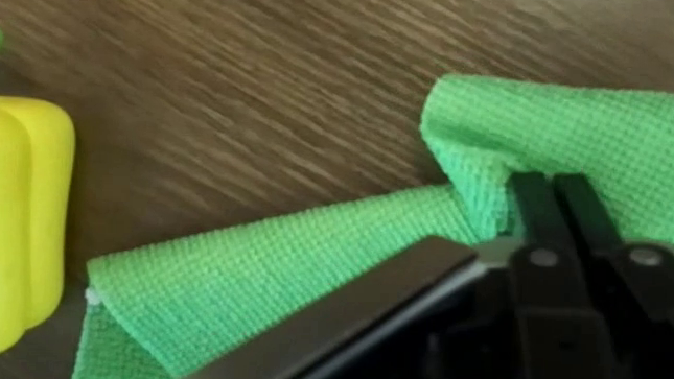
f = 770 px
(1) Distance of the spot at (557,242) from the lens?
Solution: 12.6 cm
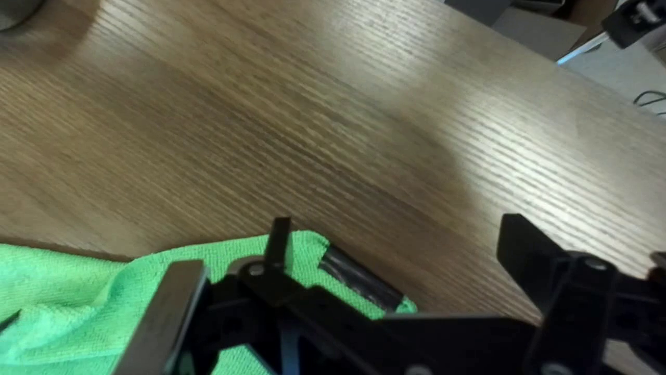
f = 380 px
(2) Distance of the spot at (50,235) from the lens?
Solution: 24.7 cm
